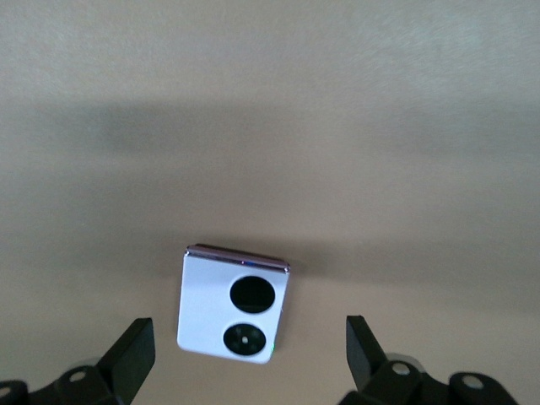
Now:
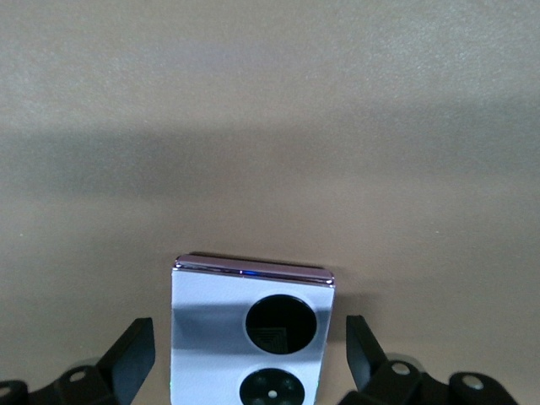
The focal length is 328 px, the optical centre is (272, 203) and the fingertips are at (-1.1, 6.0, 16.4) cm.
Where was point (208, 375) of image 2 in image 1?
[203, 326]
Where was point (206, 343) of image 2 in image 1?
[203, 305]
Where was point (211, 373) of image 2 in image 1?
[205, 325]
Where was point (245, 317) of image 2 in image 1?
[230, 289]
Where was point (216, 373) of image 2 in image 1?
[208, 325]
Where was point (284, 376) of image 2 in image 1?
[253, 328]
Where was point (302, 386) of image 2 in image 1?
[264, 335]
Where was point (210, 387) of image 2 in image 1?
[204, 334]
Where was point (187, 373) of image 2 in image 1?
[189, 324]
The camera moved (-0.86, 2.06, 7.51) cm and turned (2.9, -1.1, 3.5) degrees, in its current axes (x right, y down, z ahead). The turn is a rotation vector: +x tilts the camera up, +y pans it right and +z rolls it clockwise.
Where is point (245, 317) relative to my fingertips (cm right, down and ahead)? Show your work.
Match in image 1: (230, 289)
Lens distortion: small
With the camera's turn undone = (230, 289) rotated by (-2.9, 1.1, -3.5) degrees = (242, 309)
Parallax in y = 309 - 317 = -8 px, too small to triangulate
Estimated depth: about 14.2 cm
Right of the camera = (x - centre x) * depth / focal length = (245 - 272) * 14.2 / 328 = -1.2 cm
Down from the camera = (y - centre y) * depth / focal length = (317 - 203) * 14.2 / 328 = 4.9 cm
Offset = (right, down, depth) - fingertips = (-1.2, 4.9, 14.2) - (-1.1, 6.0, 16.4) = (-0.1, -1.1, -2.2) cm
Would closing now pinch that exact spot? maybe
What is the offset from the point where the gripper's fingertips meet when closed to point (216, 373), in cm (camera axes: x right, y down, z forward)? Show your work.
Match in image 1: (208, 325)
Lens distortion: small
With the camera's turn undone = (208, 325) rotated by (-2.9, 1.1, -3.5) degrees = (221, 347)
Parallax in y = 347 - 373 = -26 px
Pixels from centre = 347 - 203 = 144 px
Depth = (focal length * move down - pixels from centre * move ahead) / parallax = (328 * 2.06 - 144 * 7.51) / (-26) = (675.68 - 1081.44) / (-26) = -405.76 / (-26) = 15.6 cm
Right of the camera = (x - centre x) * depth / focal length = (216 - 272) * 15.6 / 328 = -2.7 cm
Down from the camera = (y - centre y) * depth / focal length = (373 - 203) * 15.6 / 328 = 8.1 cm
Offset = (right, down, depth) - fingertips = (-2.7, 8.1, 15.6) - (-1.1, 6.0, 16.4) = (-1.6, 2.1, -0.8) cm
Would closing now pinch that exact spot? no
